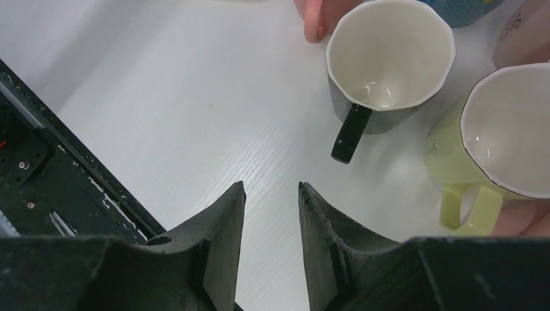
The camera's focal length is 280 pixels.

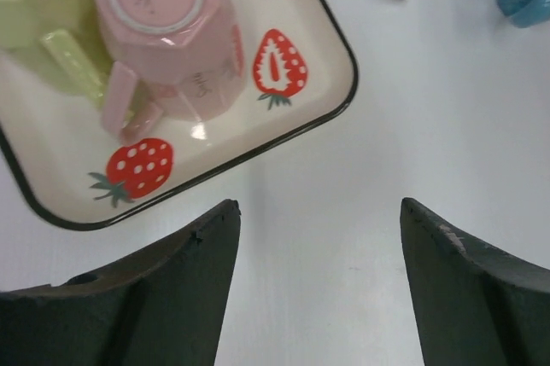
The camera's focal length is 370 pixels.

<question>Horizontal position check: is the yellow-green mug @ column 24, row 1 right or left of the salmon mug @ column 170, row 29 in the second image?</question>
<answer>left</answer>
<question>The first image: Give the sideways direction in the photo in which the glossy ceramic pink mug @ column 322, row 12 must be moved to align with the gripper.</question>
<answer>left</answer>
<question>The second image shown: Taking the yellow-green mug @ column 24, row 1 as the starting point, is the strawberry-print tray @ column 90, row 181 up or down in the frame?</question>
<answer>down</answer>
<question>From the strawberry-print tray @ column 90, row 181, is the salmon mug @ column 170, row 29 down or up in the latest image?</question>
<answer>up</answer>
